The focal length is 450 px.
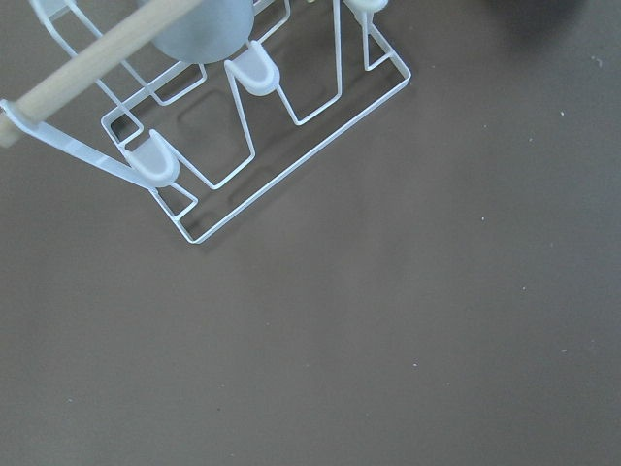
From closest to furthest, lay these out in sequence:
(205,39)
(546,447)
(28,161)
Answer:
(205,39) → (546,447) → (28,161)

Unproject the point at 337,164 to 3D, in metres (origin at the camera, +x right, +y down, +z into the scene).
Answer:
(0.022, -0.060, 0.379)

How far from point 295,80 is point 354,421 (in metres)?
0.288

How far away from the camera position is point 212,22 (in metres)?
0.282

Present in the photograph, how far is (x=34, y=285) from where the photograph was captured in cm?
38.0

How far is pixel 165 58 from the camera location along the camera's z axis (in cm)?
38.6

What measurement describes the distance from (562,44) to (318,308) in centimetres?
30.3

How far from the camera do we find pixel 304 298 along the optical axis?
1.226 ft

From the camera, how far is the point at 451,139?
0.378 metres

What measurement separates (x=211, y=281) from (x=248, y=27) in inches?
7.75

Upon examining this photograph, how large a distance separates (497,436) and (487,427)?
0.010 metres

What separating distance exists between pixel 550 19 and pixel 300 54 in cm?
21.5

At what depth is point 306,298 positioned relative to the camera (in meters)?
0.374

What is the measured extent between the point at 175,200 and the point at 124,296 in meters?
0.091

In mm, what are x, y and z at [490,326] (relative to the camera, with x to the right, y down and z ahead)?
(147, 74, 369)

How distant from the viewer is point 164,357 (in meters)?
0.374

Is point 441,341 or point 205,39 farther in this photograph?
point 441,341

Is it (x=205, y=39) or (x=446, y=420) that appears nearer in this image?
(x=205, y=39)

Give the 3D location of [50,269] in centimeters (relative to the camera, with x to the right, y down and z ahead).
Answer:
(-21.9, 2.8, 38.0)

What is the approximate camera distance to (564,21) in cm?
38.1

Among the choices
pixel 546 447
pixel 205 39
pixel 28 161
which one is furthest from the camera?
pixel 28 161

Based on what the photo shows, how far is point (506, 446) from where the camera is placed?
363 millimetres

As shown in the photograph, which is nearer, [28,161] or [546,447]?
[546,447]
